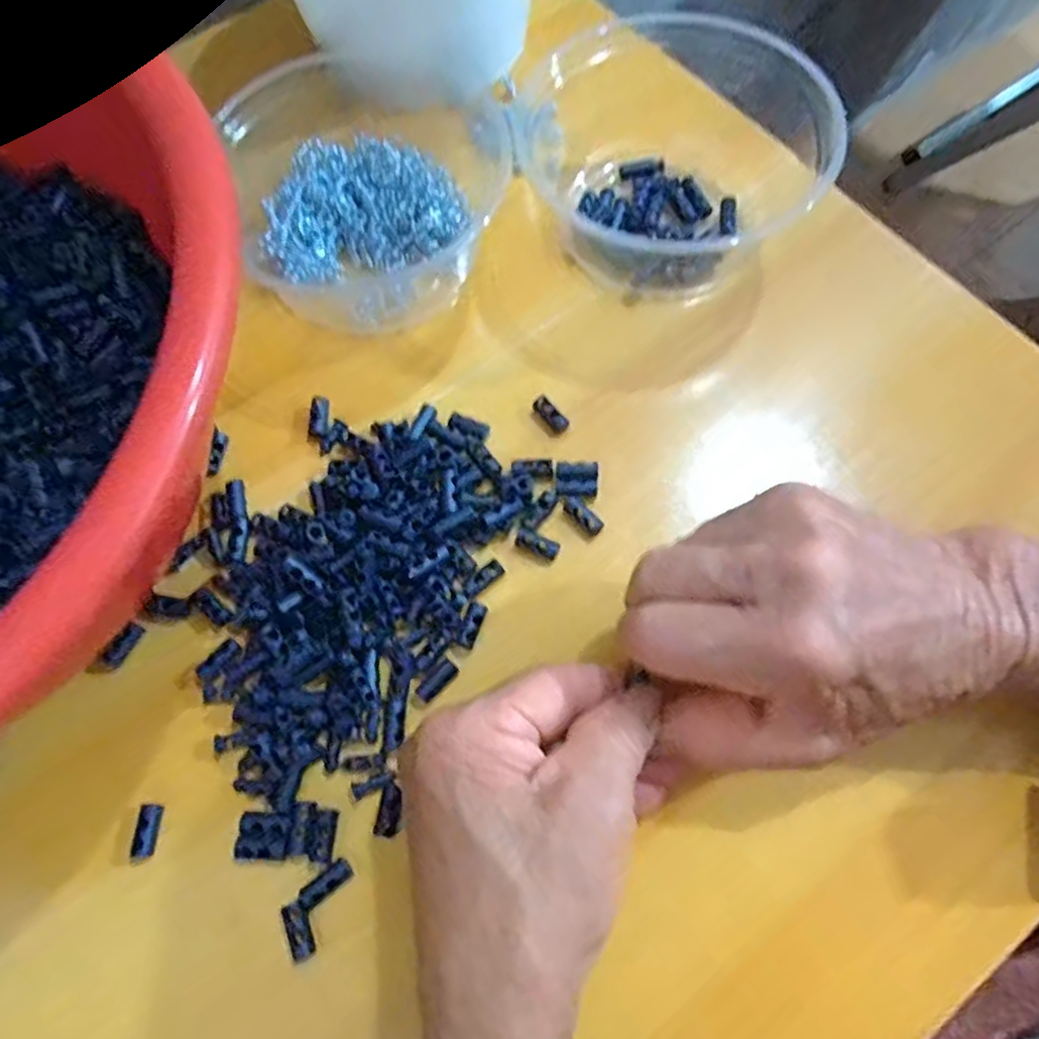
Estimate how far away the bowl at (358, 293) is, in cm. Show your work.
Opposite edges: (231, 173), (513, 173)
Real size ≈ 13.6 cm
Size in pixels = 513 - 231 = 282 px
Focal length ≈ 690 px
Distance = focal length × real size / size in pixels = 690 × 13.6 / 282 = 33.3 cm
